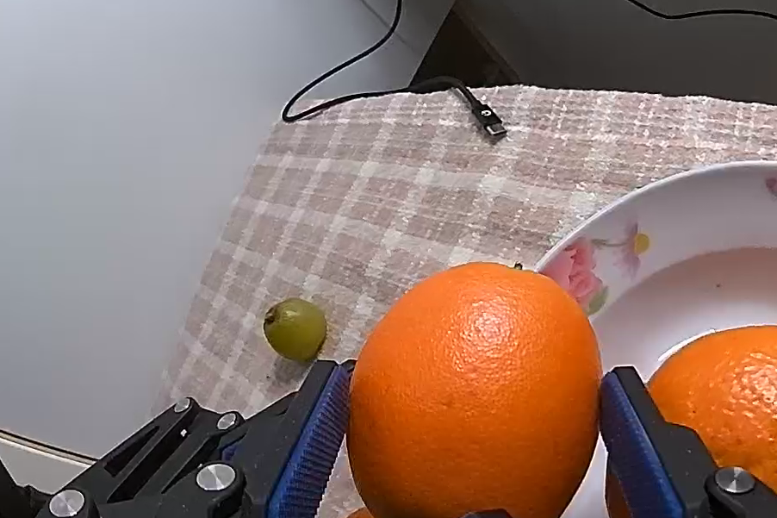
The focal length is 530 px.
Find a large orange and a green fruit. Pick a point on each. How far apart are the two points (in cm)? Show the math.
Large orange: pixel (476, 377), depth ≈ 10.8 cm
Green fruit: pixel (295, 327), depth ≈ 26.7 cm
Difference in the image plane ≈ 9.5 cm
Depth difference = 26.7 - 10.8 = 15.9 cm
Straight-line distance = sqrt(difference in the image plane^2 + depth difference^2) = sqrt(9.5^2 + 15.9^2) = 18.5 cm
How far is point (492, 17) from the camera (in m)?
0.621
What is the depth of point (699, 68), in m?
0.544
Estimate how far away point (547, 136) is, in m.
0.254
